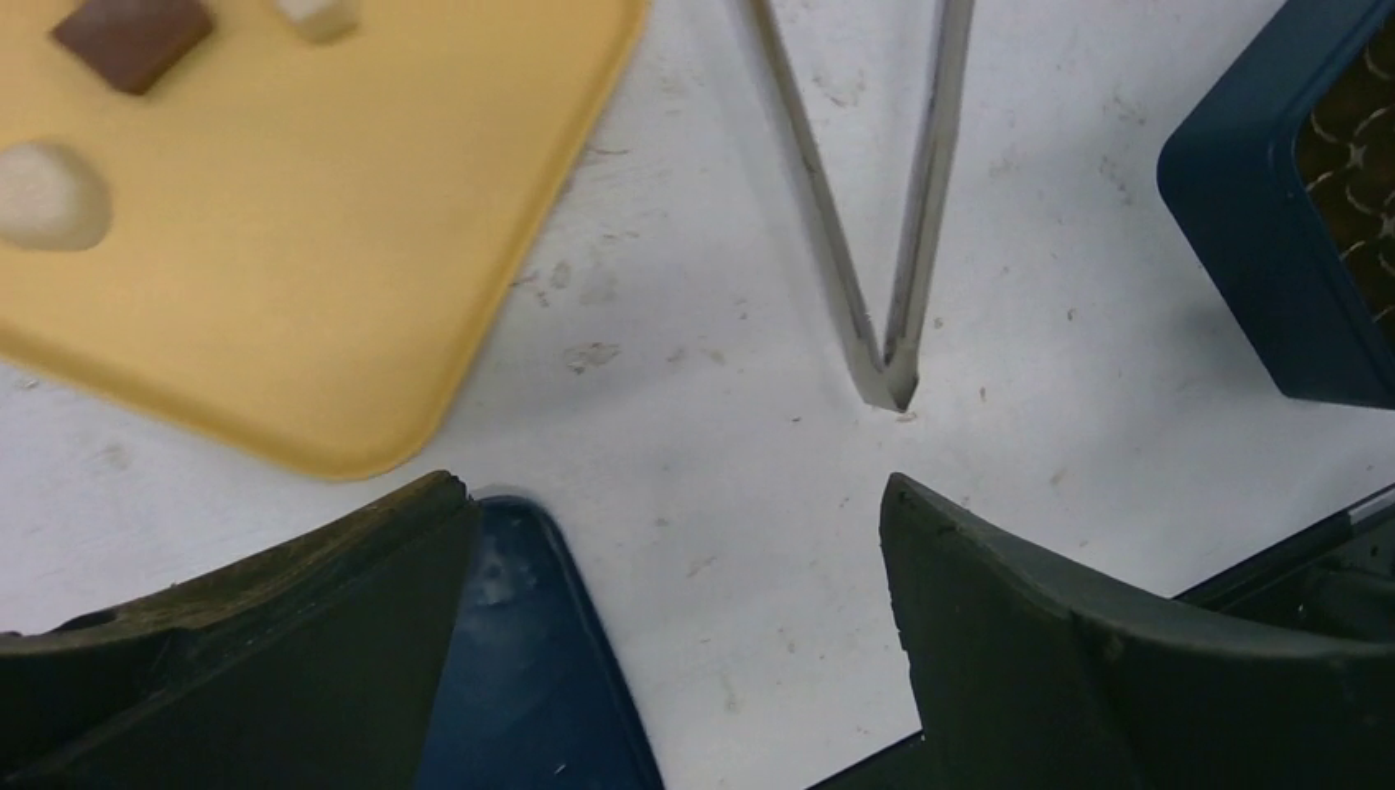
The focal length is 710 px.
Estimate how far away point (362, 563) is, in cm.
10.1
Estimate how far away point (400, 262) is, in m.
0.247
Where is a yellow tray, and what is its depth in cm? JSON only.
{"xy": [336, 173], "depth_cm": 23.8}
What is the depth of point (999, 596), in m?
0.087
